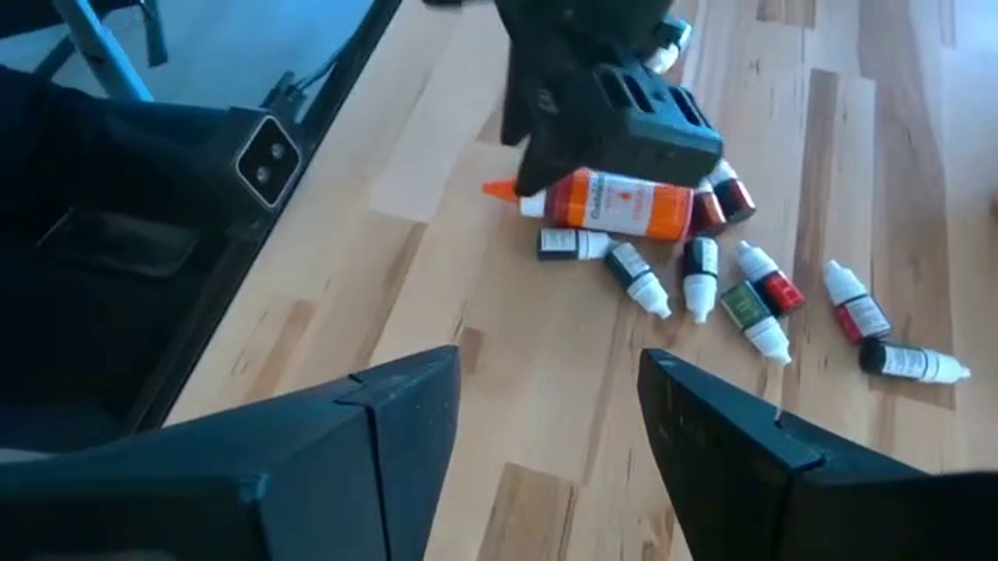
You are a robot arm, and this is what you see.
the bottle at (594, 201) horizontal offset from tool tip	Right by 38 millimetres
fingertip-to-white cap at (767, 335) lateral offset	Right by 128 millimetres
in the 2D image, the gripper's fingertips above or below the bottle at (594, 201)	Below
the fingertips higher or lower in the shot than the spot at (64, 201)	Lower
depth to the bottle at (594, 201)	285 millimetres
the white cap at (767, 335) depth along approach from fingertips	145 millimetres
